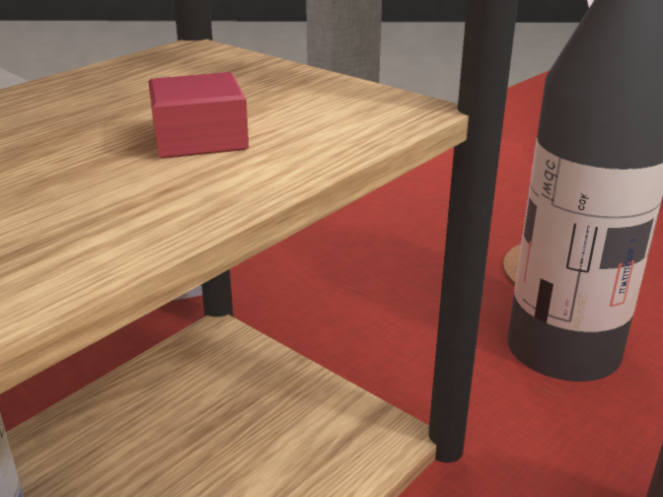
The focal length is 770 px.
How far back from the lens is the block @ x=198, y=114 (inches)? A rough figure will do. -> 12
Give me the depth of the spot at pixel x=226, y=327. Report lengths in inches. A rough figure will do. -> 21
How far into the scene is the spot at pixel x=420, y=396, counting from the camera (inches)? A rough figure will do. -> 19
hey which is further back, the spot at pixel x=649, y=269 or the spot at pixel x=636, y=150 -> spot at pixel x=649, y=269
